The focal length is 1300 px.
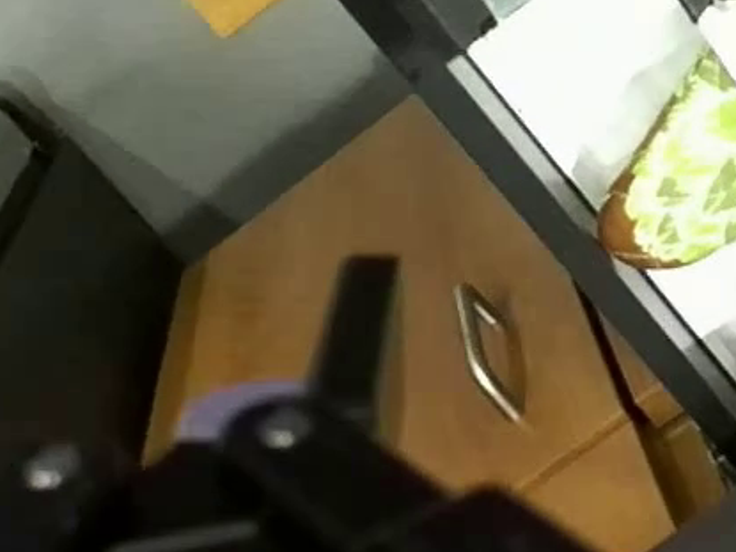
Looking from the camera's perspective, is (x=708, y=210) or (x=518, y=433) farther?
(x=518, y=433)

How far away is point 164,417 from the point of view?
957mm

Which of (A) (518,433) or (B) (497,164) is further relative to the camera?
(A) (518,433)

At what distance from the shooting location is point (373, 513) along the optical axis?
0.347ft

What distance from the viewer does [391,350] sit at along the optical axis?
0.450ft

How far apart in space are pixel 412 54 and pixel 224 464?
314 mm

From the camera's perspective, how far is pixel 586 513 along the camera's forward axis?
0.54 m

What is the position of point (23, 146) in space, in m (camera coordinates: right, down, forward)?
(-0.296, -0.115, 1.171)

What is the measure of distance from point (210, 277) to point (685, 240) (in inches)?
28.36

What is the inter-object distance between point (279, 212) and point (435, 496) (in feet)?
3.32

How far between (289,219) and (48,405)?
26.6 centimetres

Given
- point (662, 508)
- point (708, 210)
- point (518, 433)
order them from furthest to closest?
point (518, 433), point (662, 508), point (708, 210)

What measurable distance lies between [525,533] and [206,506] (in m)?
0.03

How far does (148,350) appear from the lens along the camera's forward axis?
1109 millimetres

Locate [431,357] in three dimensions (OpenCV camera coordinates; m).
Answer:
(0.037, 0.045, 0.730)

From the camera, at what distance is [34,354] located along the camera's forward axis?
3.111 ft

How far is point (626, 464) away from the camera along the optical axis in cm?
54.0

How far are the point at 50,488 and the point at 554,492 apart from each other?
47.6 centimetres

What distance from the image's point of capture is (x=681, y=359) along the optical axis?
46.5 centimetres

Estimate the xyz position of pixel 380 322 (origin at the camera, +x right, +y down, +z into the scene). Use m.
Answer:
(0.002, 0.005, 0.139)

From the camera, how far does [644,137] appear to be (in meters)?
0.43

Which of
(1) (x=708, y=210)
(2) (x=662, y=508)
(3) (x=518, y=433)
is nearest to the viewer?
(1) (x=708, y=210)
